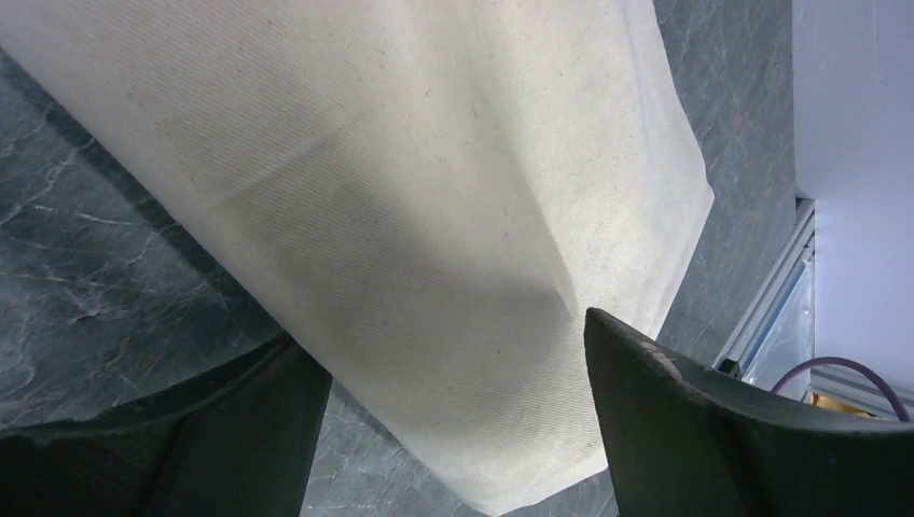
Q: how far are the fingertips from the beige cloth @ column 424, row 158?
53 millimeters
